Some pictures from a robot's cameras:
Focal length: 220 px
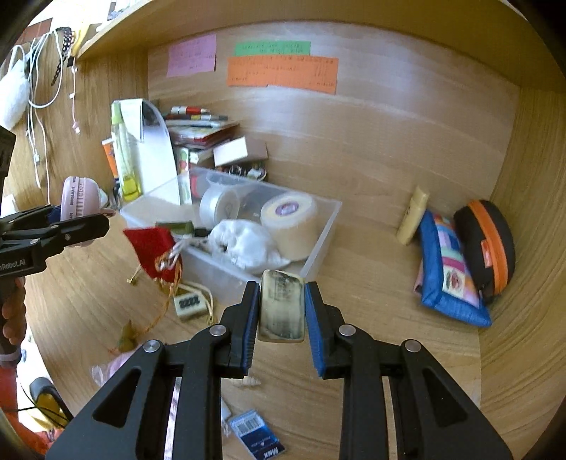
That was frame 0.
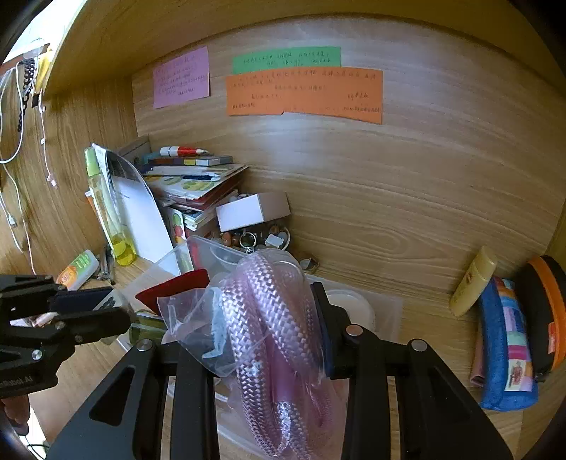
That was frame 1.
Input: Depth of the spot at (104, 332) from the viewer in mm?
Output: 88 mm
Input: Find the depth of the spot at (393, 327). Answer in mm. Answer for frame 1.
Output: 149 mm
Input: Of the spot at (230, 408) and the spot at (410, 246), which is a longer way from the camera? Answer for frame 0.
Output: the spot at (410, 246)
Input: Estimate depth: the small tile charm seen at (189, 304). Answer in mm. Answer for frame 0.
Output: 211 mm
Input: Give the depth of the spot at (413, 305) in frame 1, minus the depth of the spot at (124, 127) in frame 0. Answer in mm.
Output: -64 mm
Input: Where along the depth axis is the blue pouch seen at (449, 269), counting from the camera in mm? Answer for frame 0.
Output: 204 mm
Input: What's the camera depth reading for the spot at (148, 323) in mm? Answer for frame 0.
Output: 199 mm
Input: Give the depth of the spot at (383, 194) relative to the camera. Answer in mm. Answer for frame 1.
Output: 242 mm
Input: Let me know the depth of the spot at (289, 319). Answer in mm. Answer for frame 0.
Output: 100 mm
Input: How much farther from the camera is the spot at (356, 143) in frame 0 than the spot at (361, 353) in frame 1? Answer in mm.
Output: 258 mm
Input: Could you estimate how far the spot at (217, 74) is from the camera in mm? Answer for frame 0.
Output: 333 mm
